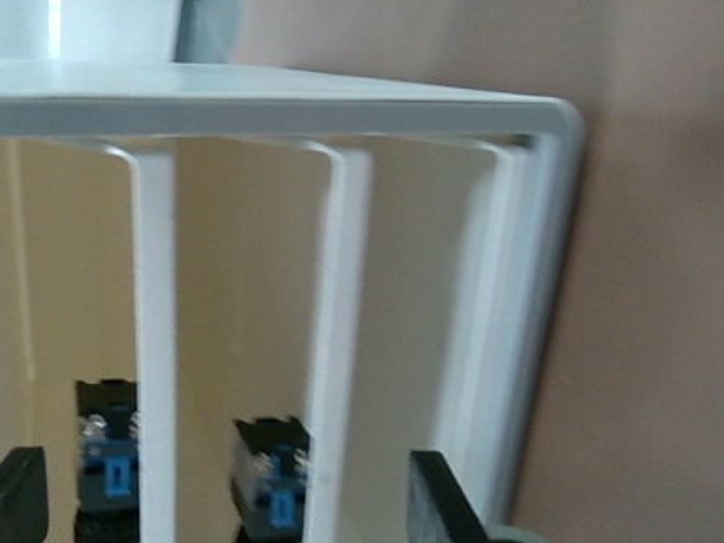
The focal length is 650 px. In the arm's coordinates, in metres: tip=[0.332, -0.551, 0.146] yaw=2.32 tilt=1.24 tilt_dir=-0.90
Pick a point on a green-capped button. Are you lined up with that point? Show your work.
Green-capped button: pixel (272, 513)
Where the gripper would land if lowered straight down: (659, 422)
Offset right in the image ≈ -0.103 m
Offset up in the image ≈ -0.055 m
Image right, in the arm's axes = (cos(yaw), sin(yaw)) = (cos(2.32), sin(2.32)) = (-0.681, 0.732)
Image up, in the arm's axes = (-sin(yaw), cos(yaw)) = (-0.732, -0.681)
Move = offset right · image right + offset up · image up = -0.103 · (-0.681, 0.732) + (-0.055) · (-0.732, -0.681) = (0.110, -0.038) m
Target = tip + move = (0.332, -0.551) + (0.110, -0.038) = (0.442, -0.589) m
Distance to move = √(0.110² + (-0.038)²) = 0.116 m
Lined up (within 0.02 m)? 0.116 ≥ 0.02, so no
